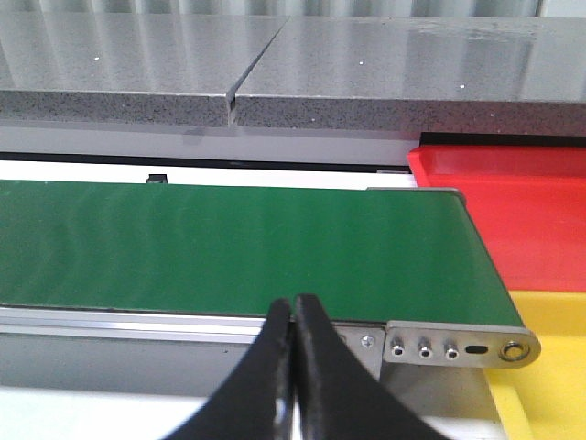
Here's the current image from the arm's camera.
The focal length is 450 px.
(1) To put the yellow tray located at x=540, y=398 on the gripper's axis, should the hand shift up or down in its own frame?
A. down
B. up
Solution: A. down
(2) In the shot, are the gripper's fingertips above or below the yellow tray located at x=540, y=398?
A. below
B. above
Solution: B. above
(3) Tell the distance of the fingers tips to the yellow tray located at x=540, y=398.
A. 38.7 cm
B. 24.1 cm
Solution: B. 24.1 cm
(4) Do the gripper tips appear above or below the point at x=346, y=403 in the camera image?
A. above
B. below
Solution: A. above
